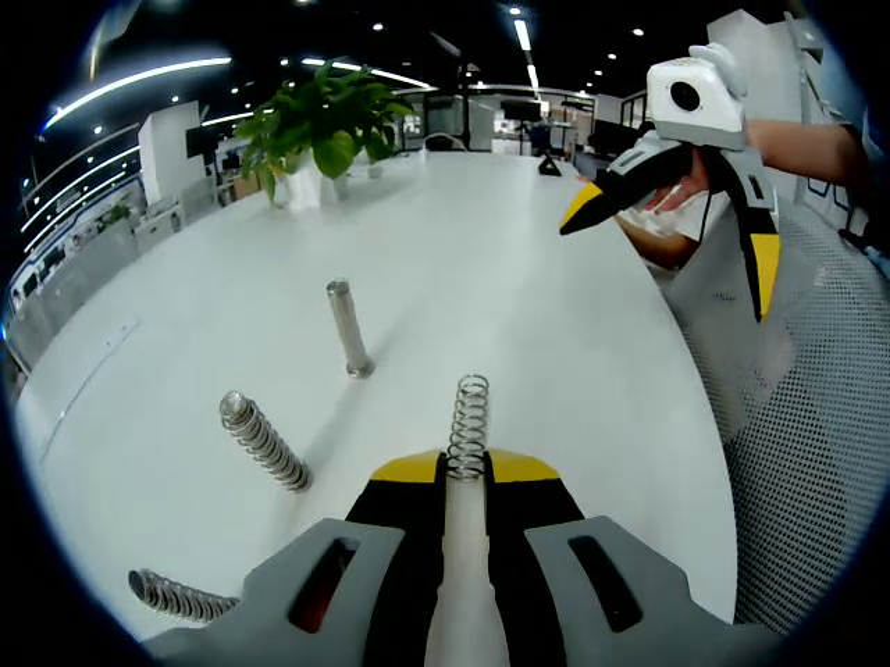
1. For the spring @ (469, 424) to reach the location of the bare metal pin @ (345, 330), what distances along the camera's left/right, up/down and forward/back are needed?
2.5 in left, then 1.8 in up, then 0.3 in forward
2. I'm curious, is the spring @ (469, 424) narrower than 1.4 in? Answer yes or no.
yes
